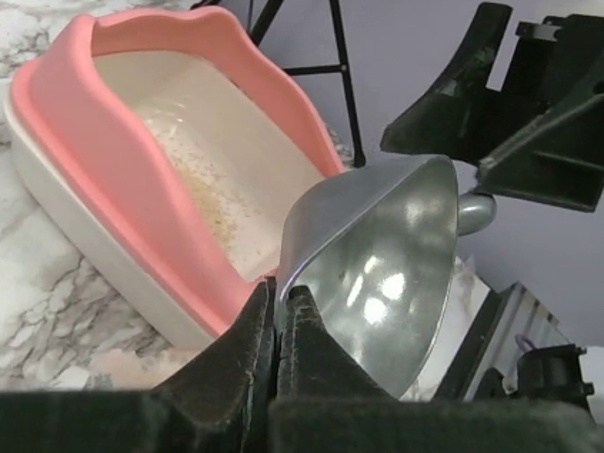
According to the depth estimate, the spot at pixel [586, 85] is 11.1 inches from the camera.
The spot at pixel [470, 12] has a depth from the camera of 30.0 inches.
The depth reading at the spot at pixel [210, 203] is 25.2 inches.
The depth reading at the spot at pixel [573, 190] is 11.7 inches.
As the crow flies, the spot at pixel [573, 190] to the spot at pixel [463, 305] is 20.3 inches.
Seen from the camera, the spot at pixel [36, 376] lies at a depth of 16.9 inches.
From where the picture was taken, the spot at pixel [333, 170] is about 24.6 inches away.
